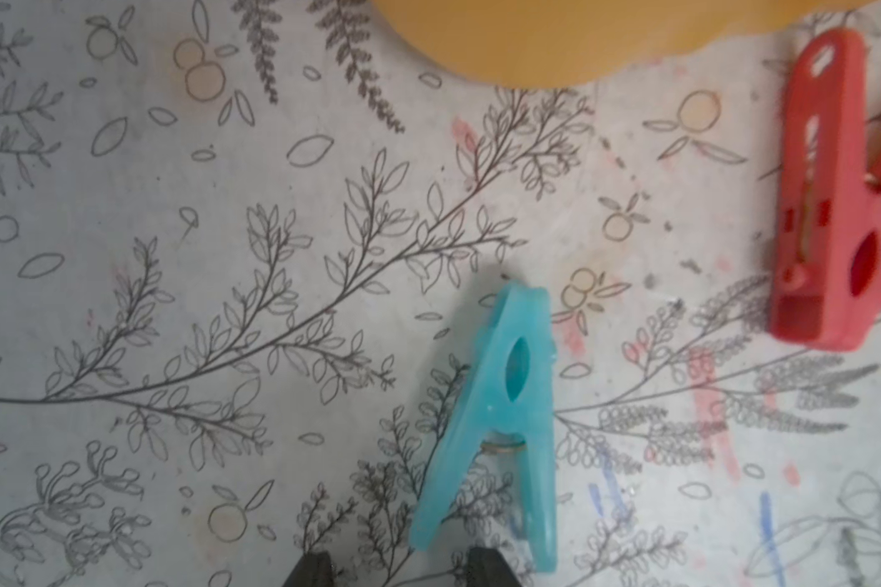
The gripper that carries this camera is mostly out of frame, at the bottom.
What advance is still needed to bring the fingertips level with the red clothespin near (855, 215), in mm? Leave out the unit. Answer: 14
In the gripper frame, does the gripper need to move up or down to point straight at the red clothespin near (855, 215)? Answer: up
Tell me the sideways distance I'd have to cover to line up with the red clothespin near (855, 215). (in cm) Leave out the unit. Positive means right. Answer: 8
